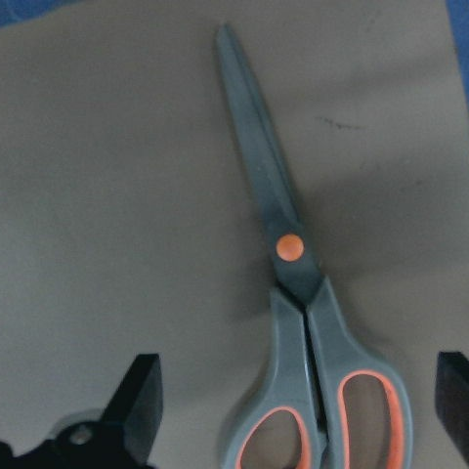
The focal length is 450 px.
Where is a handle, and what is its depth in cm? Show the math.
Location: (341, 359)
Edge pixels: (320, 380), (393, 369)
Apparent size = sqrt((393 - 320)^2 + (380 - 369)^2) = 74 px
Physical size ≈ 3.0 cm
Distance from the camera = focal length * physical size / apparent size = 450 * 3.0 / 74 = 18.2 cm
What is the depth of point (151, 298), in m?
0.177
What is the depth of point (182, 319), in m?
0.179
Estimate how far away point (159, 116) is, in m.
0.165
